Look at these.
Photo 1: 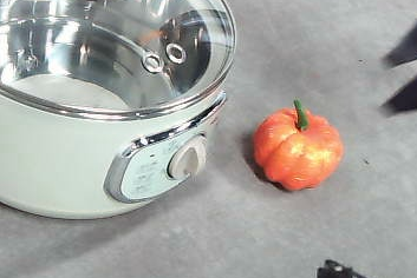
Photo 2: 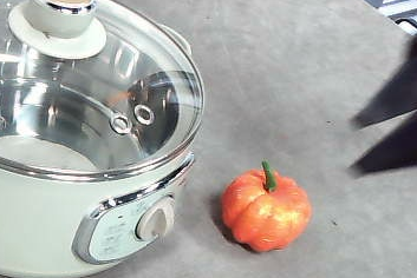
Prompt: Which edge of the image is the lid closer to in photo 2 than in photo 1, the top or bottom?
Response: bottom

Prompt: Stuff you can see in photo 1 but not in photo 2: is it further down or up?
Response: down

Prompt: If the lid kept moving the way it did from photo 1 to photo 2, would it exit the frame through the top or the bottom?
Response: the bottom

